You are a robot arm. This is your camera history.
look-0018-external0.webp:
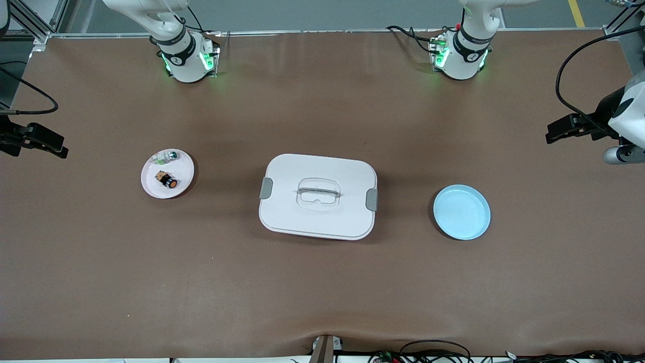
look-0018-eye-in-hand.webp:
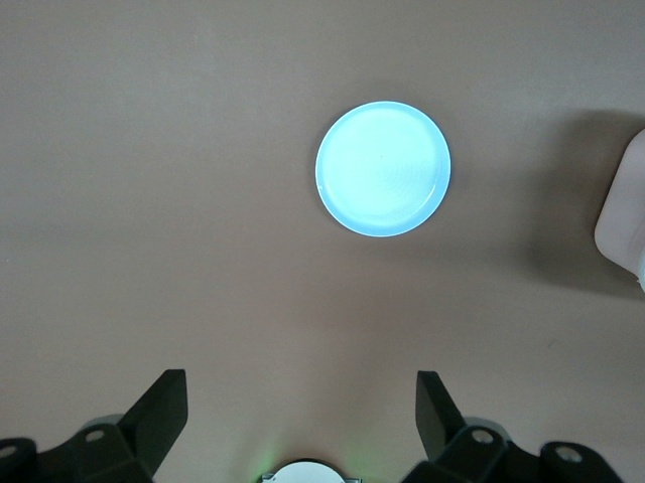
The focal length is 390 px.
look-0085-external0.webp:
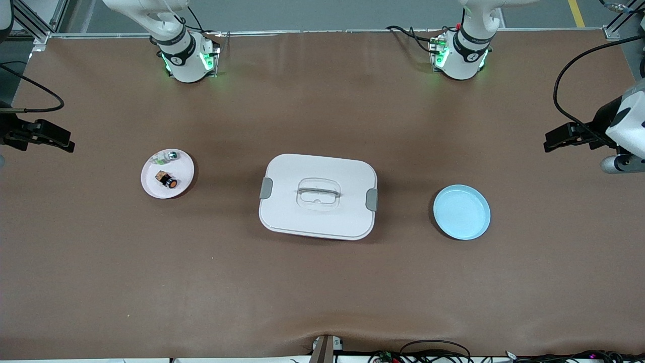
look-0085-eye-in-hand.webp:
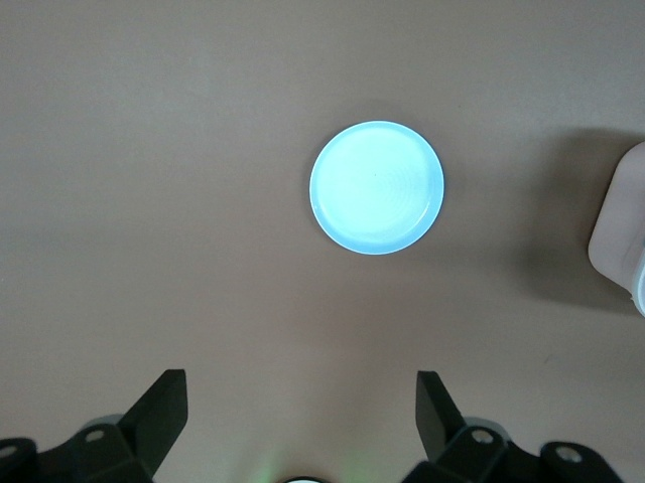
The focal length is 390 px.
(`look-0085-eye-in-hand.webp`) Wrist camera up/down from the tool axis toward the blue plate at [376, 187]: Up.
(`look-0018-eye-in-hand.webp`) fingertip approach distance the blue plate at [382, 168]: 15.7 inches.
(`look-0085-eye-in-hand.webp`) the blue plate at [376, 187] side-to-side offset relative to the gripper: Right by 3.2 inches.
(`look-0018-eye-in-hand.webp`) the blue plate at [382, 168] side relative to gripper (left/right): Right.
